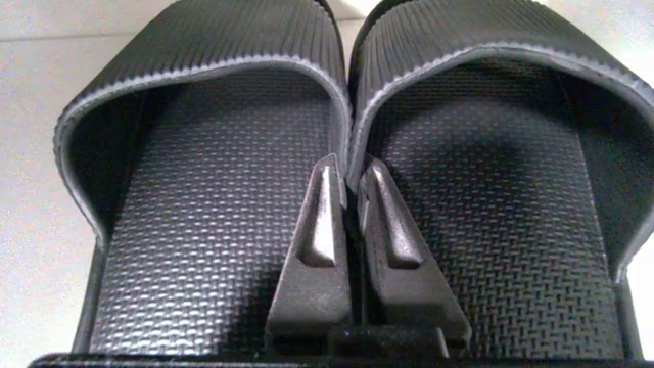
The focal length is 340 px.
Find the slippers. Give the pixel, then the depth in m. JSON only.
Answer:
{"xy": [204, 204], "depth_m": 0.129}

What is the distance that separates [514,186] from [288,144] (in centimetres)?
9.0

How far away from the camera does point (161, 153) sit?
0.139 metres

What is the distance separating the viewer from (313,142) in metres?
0.139

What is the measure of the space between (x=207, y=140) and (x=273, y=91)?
0.115 ft

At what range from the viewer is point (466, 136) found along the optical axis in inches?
5.43

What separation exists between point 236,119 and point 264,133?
0.046ft

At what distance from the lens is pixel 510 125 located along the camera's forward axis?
13.9 cm

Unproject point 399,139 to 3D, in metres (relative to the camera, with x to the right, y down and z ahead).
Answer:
(0.030, -0.018, 0.137)

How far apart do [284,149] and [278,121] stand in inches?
0.52

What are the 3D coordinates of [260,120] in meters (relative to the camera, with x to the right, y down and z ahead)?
(-0.028, -0.027, 0.143)

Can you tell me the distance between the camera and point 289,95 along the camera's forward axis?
0.473ft

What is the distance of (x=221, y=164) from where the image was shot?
137 mm

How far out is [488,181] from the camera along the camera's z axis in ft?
0.427

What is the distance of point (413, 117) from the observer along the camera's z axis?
0.456 feet
